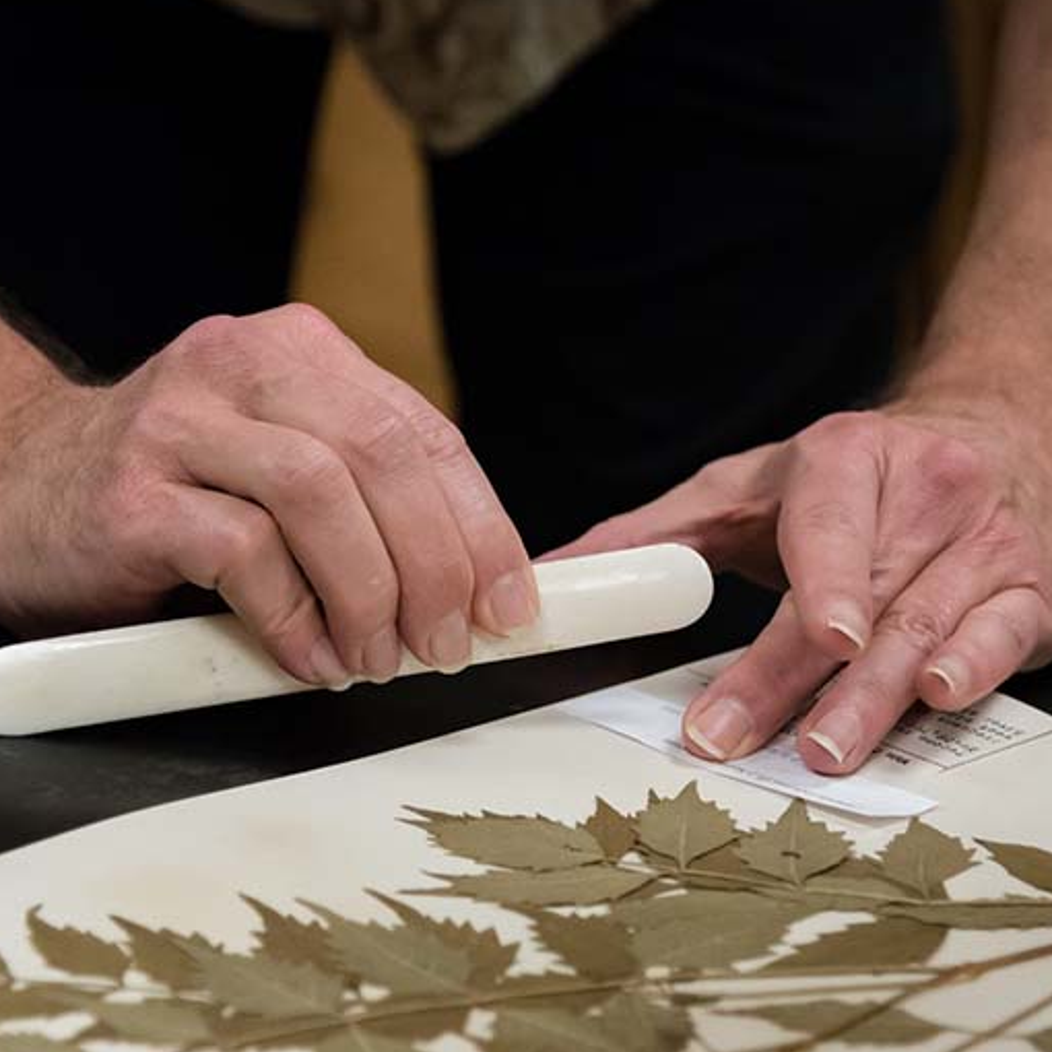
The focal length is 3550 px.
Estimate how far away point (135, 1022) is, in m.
0.73
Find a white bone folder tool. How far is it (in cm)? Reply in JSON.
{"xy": [250, 675], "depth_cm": 92.1}
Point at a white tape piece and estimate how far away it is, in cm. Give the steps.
Position in the image: (753, 770)
Endpoints: (572, 700), (927, 811)
Apparent size = sqrt((927 - 572)^2 + (811 - 700)^2) = 372 px
Physical size: about 9.6 cm
Distance from the camera = focal length * physical size / apparent size = 3550 * 9.6 / 372 = 91.6 cm
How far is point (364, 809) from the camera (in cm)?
85.3
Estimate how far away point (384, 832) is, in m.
0.84
